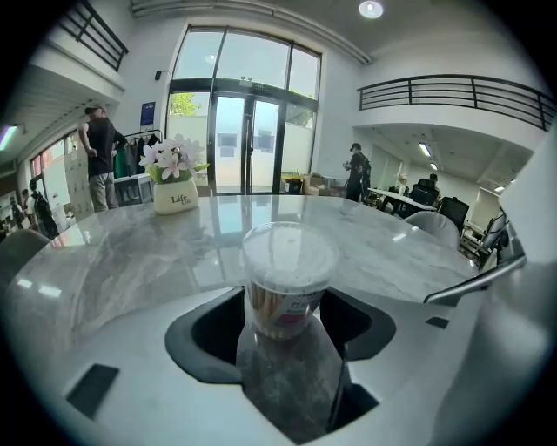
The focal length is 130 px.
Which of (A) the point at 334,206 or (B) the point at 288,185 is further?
(B) the point at 288,185

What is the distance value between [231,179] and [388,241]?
307.0 cm

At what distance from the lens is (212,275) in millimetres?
137

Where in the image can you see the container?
(286, 293)

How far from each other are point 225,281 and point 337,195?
3.24m

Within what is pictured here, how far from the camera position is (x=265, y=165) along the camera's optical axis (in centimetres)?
294.3

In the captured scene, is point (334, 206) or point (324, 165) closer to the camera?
point (334, 206)

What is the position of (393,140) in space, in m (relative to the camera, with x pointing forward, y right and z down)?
(3.467, 4.078, -2.985)

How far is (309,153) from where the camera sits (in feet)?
10.83

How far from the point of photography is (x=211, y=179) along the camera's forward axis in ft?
8.53

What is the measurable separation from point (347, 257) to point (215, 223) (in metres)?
0.26

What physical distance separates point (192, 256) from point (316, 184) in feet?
10.37

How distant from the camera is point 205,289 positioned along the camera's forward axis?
11.8 centimetres

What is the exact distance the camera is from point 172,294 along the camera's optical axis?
10.2 centimetres

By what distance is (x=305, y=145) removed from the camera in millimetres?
3166

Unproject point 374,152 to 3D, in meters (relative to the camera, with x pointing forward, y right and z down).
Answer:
(3.807, 3.313, -2.519)

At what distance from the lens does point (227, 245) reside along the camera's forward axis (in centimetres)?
19.5

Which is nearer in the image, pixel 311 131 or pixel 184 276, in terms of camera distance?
pixel 184 276
